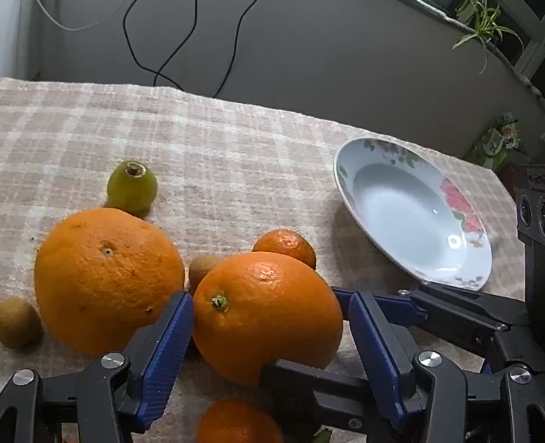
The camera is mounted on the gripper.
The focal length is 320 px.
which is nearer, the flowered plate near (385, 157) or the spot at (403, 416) The spot at (403, 416)
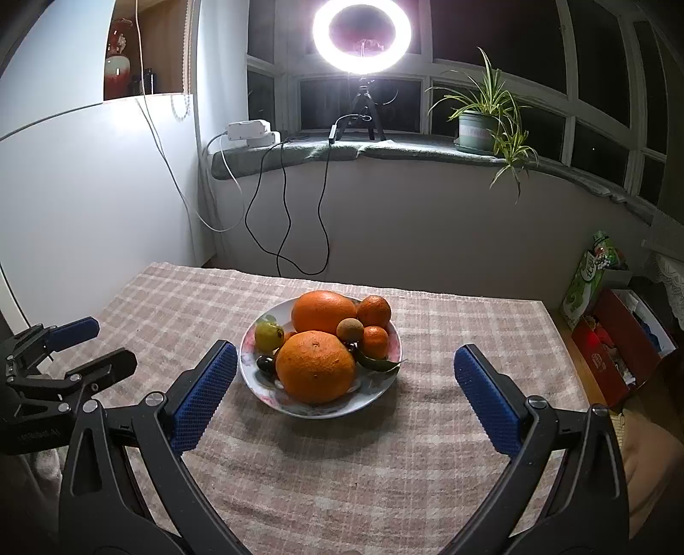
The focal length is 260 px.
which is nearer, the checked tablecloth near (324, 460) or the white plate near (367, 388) The checked tablecloth
